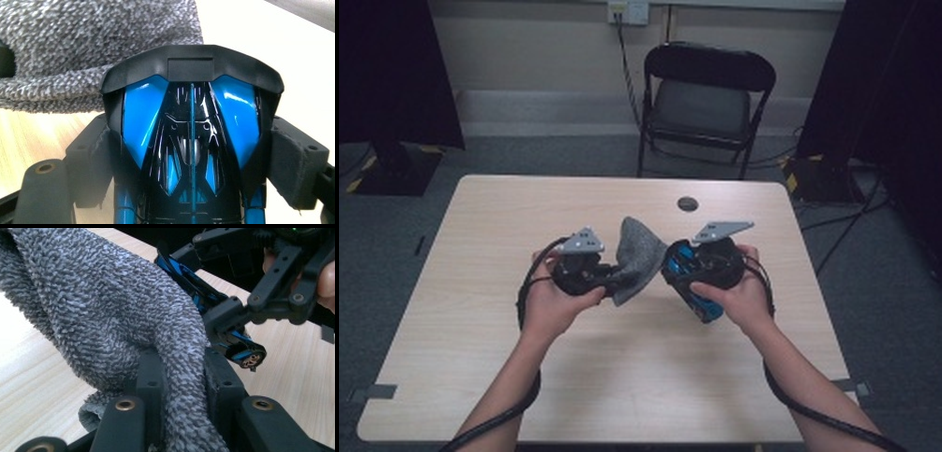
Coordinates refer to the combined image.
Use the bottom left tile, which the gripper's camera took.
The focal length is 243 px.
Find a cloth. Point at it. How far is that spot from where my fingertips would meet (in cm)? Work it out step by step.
Where the fingertips would meet: pixel (177, 368), depth ~ 11.4 cm
Cloth: pixel (98, 313), depth ~ 10.5 cm
Ahead = object depth - fingertip depth = 10.5 - 11.4 = -0.9 cm
Right of the fingertips ~ -3.5 cm
Down from the fingertips ~ -2.4 cm
Total distance = sqrt(ahead**2 + right**2 + down**2) = sqrt((-0.9)**2 + (-3.5)**2 + (-2.4)**2) = 4.3 cm
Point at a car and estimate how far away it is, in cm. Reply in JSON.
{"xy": [233, 344], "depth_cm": 19.7}
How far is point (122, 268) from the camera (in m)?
0.11
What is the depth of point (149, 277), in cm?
10.8
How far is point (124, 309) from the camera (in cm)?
10.8
